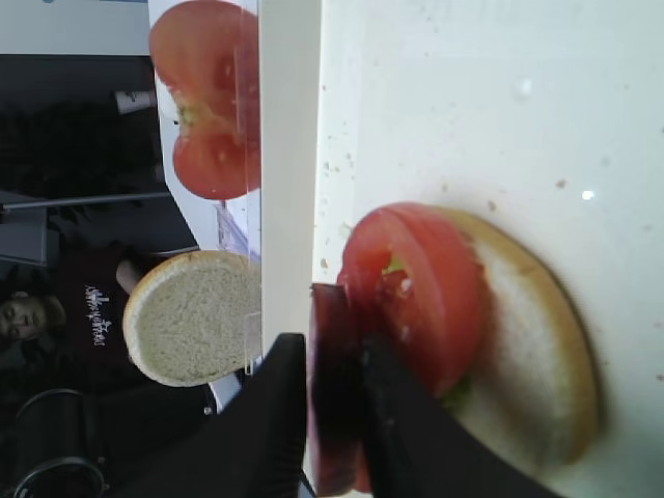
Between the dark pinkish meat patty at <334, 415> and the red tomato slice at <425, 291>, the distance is 3.5 cm.
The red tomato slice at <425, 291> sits 11.9 cm from the camera.
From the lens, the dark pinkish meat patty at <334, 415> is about 10.6 cm away.
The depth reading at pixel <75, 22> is 127.2 cm.
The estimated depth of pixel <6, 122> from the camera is 298.8 cm.
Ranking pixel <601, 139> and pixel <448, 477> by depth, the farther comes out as pixel <601, 139>.
